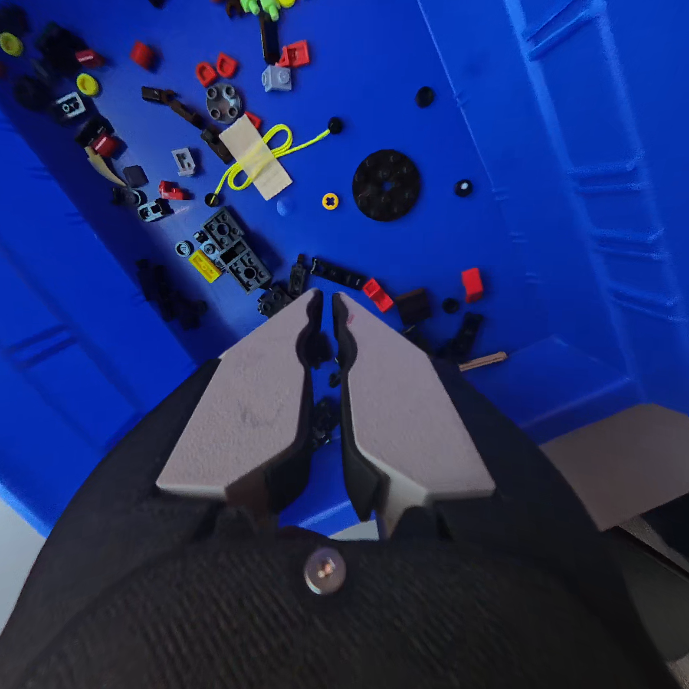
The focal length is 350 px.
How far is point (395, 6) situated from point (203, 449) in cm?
18.4

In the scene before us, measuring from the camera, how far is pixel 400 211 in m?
0.166

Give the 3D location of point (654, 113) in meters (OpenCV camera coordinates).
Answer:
(0.078, -0.059, 0.089)

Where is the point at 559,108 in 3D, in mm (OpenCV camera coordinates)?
(68, -76, 111)

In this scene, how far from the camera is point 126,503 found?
0.062 metres

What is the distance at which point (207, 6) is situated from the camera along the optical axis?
13.7 centimetres

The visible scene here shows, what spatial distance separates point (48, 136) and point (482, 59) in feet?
0.626

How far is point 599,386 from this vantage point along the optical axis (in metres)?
0.161

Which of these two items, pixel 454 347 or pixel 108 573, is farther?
pixel 454 347

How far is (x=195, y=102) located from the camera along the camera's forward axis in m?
0.150

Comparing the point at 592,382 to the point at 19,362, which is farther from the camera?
the point at 592,382

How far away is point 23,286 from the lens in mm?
126

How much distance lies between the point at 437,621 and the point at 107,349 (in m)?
0.157

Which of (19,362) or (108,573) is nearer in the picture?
(108,573)

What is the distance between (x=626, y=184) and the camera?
0.106 m

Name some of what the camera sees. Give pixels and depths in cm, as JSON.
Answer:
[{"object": "black round plate", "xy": [386, 185], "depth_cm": 16.5}, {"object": "grey assembly", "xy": [235, 252], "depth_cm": 17.1}]

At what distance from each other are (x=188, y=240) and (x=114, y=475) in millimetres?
137

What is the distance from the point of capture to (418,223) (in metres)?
0.173
